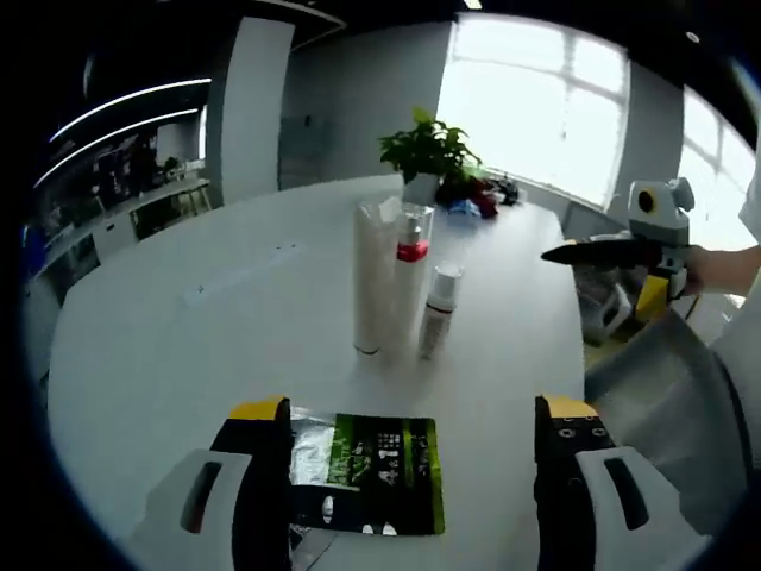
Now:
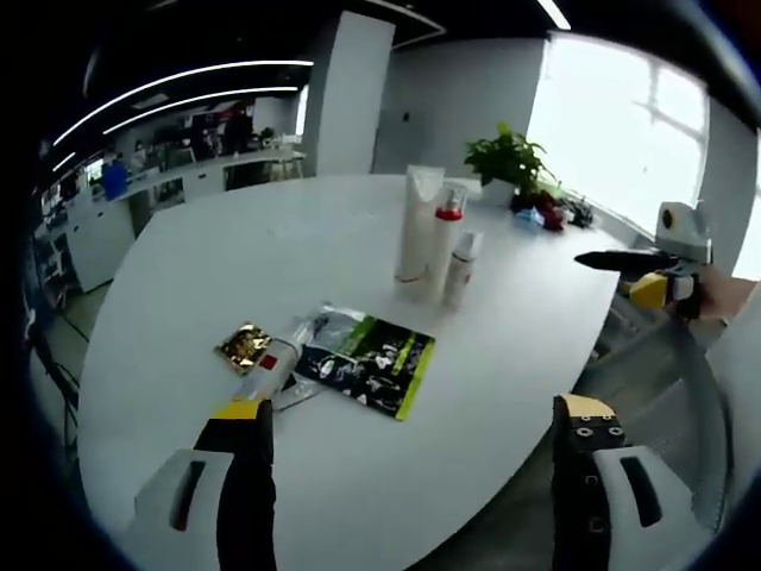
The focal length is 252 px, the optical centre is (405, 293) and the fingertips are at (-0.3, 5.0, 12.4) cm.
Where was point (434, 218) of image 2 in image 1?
[397, 260]
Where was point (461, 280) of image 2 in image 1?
[443, 333]
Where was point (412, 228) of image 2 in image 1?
[372, 282]
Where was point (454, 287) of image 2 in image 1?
[434, 341]
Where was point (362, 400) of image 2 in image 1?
[388, 532]
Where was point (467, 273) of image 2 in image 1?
[447, 323]
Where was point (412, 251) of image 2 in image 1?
[374, 311]
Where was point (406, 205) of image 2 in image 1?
[356, 248]
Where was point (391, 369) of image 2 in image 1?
[403, 480]
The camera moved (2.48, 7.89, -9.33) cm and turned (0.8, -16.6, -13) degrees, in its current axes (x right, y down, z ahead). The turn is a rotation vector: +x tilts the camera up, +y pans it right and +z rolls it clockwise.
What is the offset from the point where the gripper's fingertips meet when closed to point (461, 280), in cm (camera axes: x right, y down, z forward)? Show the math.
In image 1: (443, 333)
Lens distortion: small
With the camera's turn undone = (443, 333) rotated by (-0.8, 16.6, 13) degrees = (511, 357)
Parallax in y = 357 - 280 = 77 px
Pixels from centre = 357 - 293 = 64 px
Depth = (focal length * move down - pixels from centre * move ahead) / parallax = (252 * 7.89 - 64 * (-9.33)) / 77 = (1988.28 - (-597.12)) / 77 = 2585.4 / 77 = 33.6 cm
Right of the camera = (x - centre x) * depth / focal length = (461 - 405) * 33.6 / 252 = 7.5 cm
Down from the camera = (y - centre y) * depth / focal length = (280 - 293) * 33.6 / 252 = -1.7 cm
Offset = (right, down, depth) - fingertips = (7.5, -1.7, 33.6) - (-0.3, 5.0, 12.4) = (7.8, -6.7, 21.2) cm
Between the fingers? no
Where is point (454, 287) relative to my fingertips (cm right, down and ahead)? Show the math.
In image 1: (434, 341)
Lens distortion: small
With the camera's turn undone = (434, 341) rotated by (-0.8, 16.6, 13) degrees = (499, 363)
Parallax in y = 363 - 287 = 76 px
Pixels from centre = 363 - 293 = 70 px
Depth = (focal length * move down - pixels from centre * move ahead) / parallax = (252 * 7.89 - 70 * (-9.33)) / 76 = (1988.28 - (-653.1)) / 76 = 2641.38 / 76 = 34.8 cm
Right of the camera = (x - centre x) * depth / focal length = (454 - 405) * 34.8 / 252 = 6.8 cm
Down from the camera = (y - centre y) * depth / focal length = (287 - 293) * 34.8 / 252 = -0.8 cm
Offset = (right, down, depth) - fingertips = (6.8, -0.8, 34.8) - (-0.3, 5.0, 12.4) = (7.1, -5.8, 22.4) cm
Between the fingers? no
